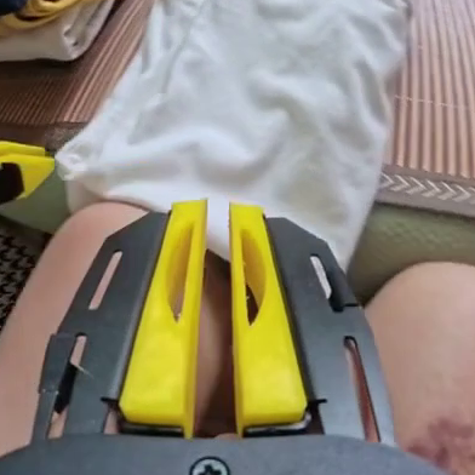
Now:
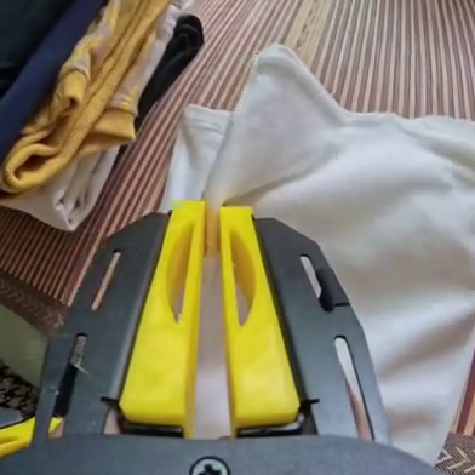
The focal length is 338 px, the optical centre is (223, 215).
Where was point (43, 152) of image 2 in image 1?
out of view
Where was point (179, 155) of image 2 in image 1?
[157, 12]
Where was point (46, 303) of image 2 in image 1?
[44, 129]
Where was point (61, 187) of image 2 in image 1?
[68, 22]
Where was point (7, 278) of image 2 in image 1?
[6, 125]
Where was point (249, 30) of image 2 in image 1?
out of view
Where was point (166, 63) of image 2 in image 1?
out of view
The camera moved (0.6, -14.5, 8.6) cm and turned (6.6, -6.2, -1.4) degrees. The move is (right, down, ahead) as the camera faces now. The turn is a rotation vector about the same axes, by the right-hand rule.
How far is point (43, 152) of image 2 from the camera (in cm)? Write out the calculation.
Match in image 1: out of view, so can't triangulate
Depth by eye: about 22.5 cm
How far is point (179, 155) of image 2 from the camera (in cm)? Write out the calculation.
Match in image 1: (157, 12)
Lens distortion: too large to triangulate
Depth by eye: about 30.2 cm
